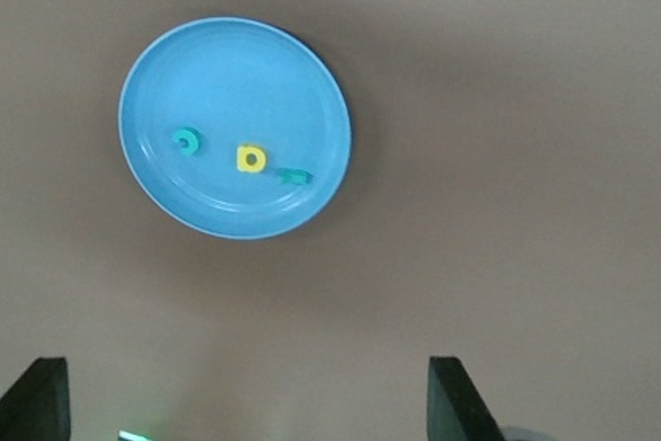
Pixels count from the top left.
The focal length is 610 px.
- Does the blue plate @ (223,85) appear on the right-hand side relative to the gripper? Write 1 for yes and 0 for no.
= 0
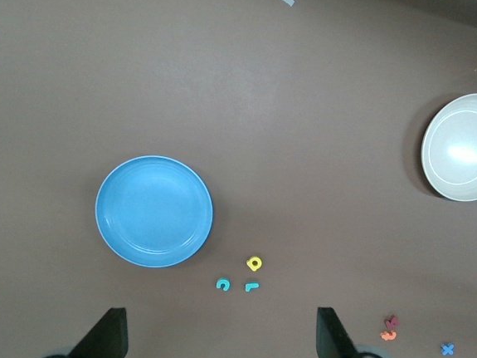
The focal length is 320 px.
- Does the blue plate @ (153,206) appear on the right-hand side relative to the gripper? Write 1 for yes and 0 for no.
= 0
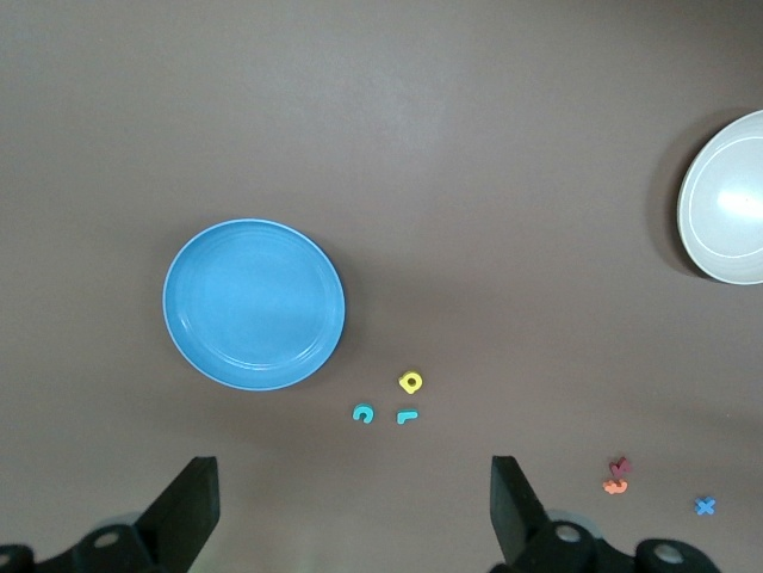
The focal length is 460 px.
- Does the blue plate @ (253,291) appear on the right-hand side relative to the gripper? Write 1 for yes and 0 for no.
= 0
